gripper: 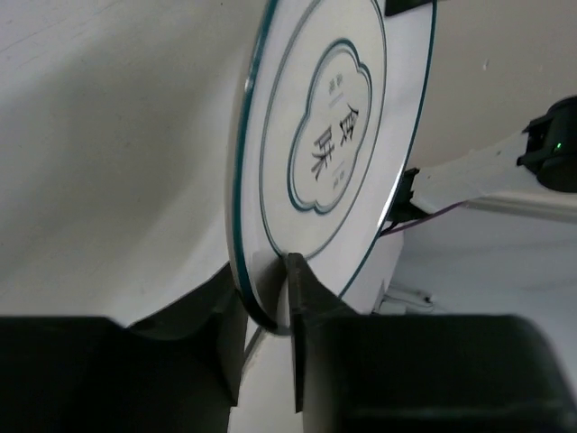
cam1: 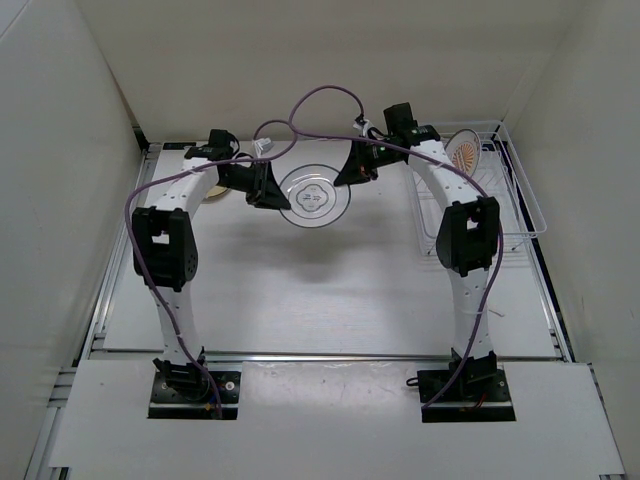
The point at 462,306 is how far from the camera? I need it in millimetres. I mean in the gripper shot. Maybe 1370 millimeters.
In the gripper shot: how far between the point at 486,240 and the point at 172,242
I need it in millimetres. I'd say 1034 millimeters.
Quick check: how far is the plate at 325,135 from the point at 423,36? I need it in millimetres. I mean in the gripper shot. approx 92 millimeters
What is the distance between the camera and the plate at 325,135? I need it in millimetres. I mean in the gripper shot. Roughly 153 millimeters.
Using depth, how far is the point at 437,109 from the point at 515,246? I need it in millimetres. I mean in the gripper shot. 515 millimeters
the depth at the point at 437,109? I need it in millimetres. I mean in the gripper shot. Roughly 812 millimeters.
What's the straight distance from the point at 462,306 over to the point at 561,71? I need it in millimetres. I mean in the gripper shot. I'd say 967 millimeters.
